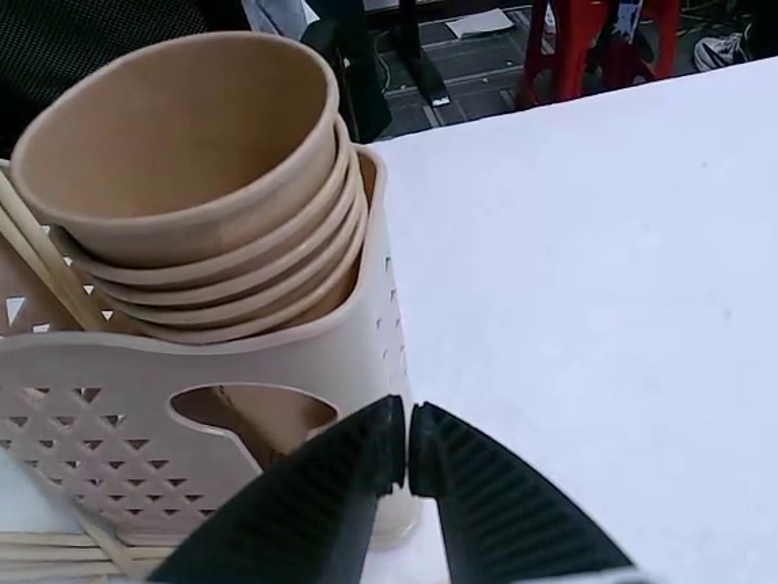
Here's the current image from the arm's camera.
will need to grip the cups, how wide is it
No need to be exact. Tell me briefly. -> Just about 7 centimetres.
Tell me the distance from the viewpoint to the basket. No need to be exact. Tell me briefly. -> Maybe 19 centimetres.
